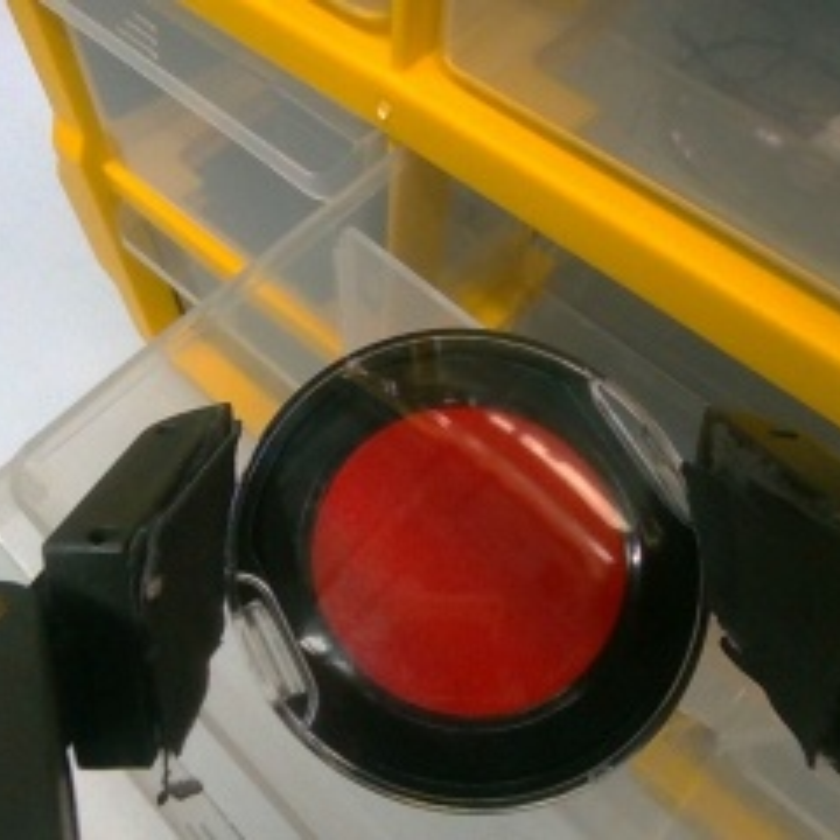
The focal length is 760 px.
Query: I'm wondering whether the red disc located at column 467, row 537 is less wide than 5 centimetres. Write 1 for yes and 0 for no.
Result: 1
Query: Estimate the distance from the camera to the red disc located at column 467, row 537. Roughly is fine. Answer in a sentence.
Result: From the viewpoint of this photo, the red disc located at column 467, row 537 is 8 centimetres away.
